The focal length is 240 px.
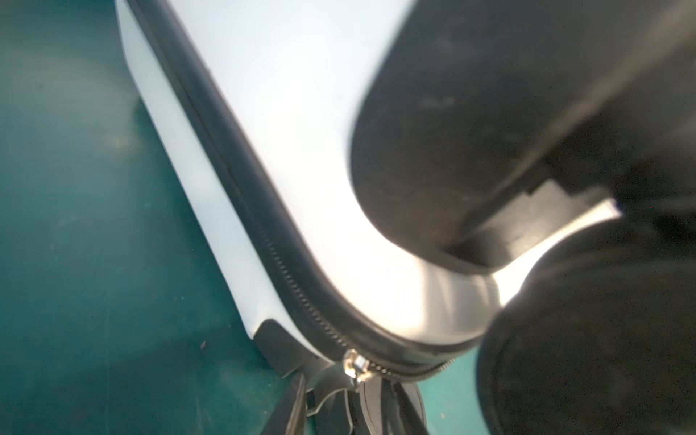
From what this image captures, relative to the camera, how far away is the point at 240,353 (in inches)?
6.08

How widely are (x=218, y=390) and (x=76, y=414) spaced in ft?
0.191

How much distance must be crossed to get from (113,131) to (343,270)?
238 millimetres

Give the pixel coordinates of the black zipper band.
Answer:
(264, 233)

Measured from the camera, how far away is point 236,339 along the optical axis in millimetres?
157

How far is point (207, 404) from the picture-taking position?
13.4 cm

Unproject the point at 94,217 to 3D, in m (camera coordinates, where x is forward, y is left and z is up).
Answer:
(0.155, 0.160, 0.008)

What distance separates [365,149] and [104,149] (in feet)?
0.747

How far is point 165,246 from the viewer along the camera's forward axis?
0.167m

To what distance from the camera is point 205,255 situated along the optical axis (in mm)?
176

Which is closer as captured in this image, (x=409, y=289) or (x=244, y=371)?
(x=409, y=289)

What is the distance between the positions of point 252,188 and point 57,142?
0.194 meters

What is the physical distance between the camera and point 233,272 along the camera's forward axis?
5.55 inches

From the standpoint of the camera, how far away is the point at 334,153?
63mm

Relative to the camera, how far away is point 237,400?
0.141 m

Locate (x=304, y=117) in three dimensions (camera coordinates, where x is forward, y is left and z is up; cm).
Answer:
(6.8, 1.1, 3.0)

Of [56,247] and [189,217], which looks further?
[189,217]

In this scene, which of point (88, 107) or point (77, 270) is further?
point (88, 107)
